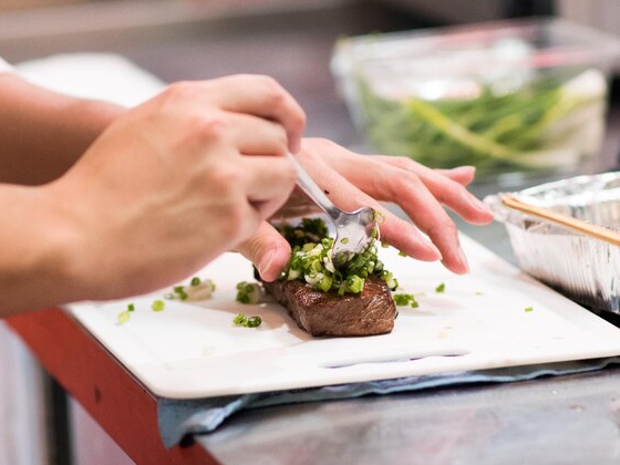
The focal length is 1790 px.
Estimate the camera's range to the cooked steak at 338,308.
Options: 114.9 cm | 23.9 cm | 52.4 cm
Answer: 114.9 cm
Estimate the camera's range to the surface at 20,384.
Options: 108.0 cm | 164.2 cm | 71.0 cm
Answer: 164.2 cm
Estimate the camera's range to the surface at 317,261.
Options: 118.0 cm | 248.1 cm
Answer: 118.0 cm
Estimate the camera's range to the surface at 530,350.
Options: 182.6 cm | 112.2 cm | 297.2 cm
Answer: 112.2 cm
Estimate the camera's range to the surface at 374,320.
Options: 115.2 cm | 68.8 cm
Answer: 115.2 cm
